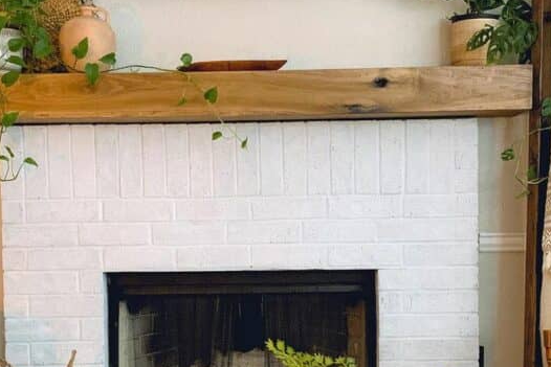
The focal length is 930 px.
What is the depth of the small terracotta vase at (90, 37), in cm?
278.1
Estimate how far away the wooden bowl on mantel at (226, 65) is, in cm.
276.2
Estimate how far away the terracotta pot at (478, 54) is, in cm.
280.9
